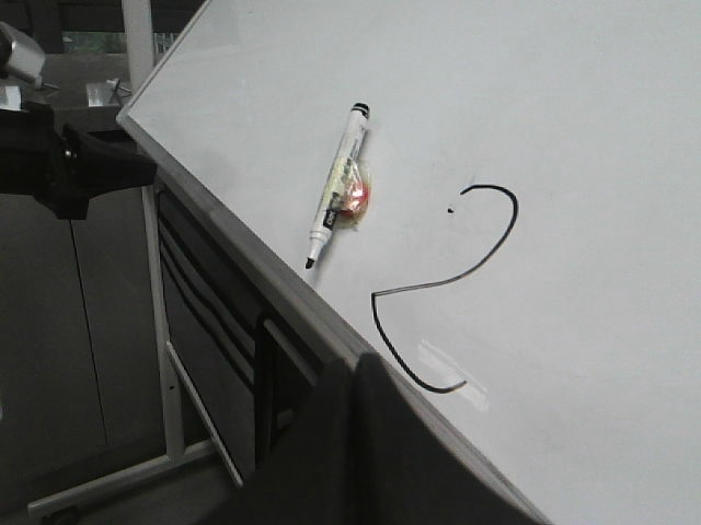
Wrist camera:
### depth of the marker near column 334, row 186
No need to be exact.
around 38 centimeters

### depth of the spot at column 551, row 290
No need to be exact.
around 27 centimeters

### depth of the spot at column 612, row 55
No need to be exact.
around 32 centimeters

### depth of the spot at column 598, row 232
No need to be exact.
around 27 centimeters

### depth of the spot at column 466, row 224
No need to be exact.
around 33 centimeters

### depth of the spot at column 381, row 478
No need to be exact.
around 7 centimeters

